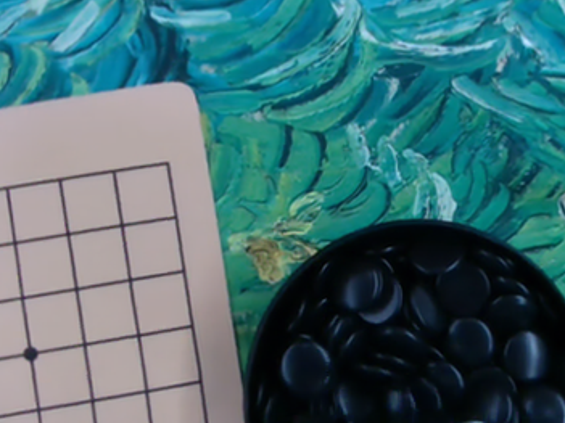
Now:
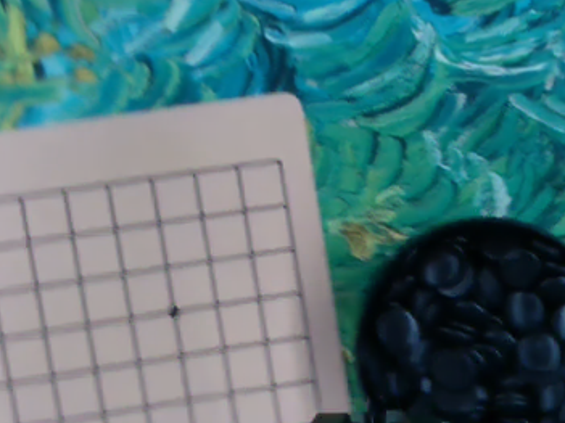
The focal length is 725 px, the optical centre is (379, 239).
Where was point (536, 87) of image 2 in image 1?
[485, 69]
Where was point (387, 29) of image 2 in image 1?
[300, 4]
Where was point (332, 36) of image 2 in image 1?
[233, 12]
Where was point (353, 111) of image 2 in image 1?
[259, 102]
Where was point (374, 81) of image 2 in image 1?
[285, 65]
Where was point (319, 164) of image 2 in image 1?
[217, 167]
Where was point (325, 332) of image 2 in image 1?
[227, 376]
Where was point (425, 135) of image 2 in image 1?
[350, 130]
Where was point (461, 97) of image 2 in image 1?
[393, 82]
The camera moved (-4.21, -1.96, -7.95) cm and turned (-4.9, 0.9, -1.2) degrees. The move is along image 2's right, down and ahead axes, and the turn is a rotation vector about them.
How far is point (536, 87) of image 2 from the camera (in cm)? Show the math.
Match in image 1: (485, 69)
Lens distortion: small
Without the rotation = (485, 69) rotated by (4.9, -0.9, 1.2) degrees = (480, 5)
Parallax in y = 5 − 87 = -82 px
Pixels from centre = 5 − 239 = -234 px
Depth = (focal length × move down − pixels from centre × move ahead) / parallax = (725 × (-1.96) − (-234) × (-7.95)) / (-82) = (-1421 − 1860.3) / (-82) = -3281.3 / (-82) = 40.0 cm
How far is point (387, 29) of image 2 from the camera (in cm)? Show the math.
Match in image 1: (300, 4)
Lens distortion: small
Without the rotation = (300, 4) rotated by (4.9, -0.9, 1.2) degrees = (291, -69)
Parallax in y = -69 − 29 = -98 px
Pixels from centre = -69 − 239 = -308 px
Depth = (focal length × move down − pixels from centre × move ahead) / parallax = (725 × (-1.96) − (-308) × (-7.95)) / (-98) = (-1421 − 2448.6) / (-98) = -3869.6 / (-98) = 39.5 cm
